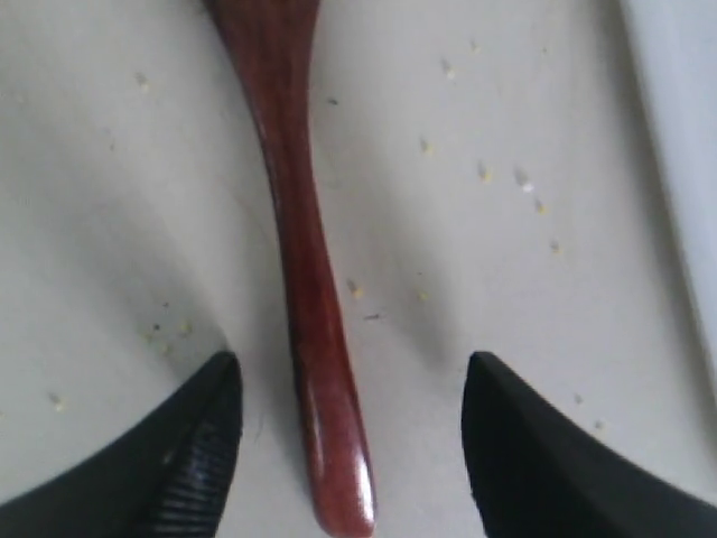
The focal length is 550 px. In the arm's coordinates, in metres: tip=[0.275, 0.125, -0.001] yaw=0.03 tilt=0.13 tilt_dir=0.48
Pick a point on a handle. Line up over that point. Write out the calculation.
Handle: pixel (304, 258)
Spot straight below the gripper: (352, 388)
Error right in the picture ≈ -0.010 m
Error up in the picture ≈ 0.029 m
Picture right, in the arm's axes = (cos(yaw), sin(yaw)) = (cos(0.03), sin(0.03)) = (1.000, 0.030)
Picture up, in the arm's axes = (-sin(yaw), cos(yaw)) = (-0.030, 1.000)
Move = error right × picture right + error up × picture up = -0.010 × (1.000, 0.030) + 0.029 × (-0.030, 1.000) = (-0.011, 0.029) m
Target = tip + move = (0.275, 0.125) + (-0.011, 0.029) = (0.264, 0.154) m
Length of the move = √((-0.011)² + 0.029²) = 0.031 m
Lined up to begin with (within 0.02 m)? 0.031 ≥ 0.02, so no
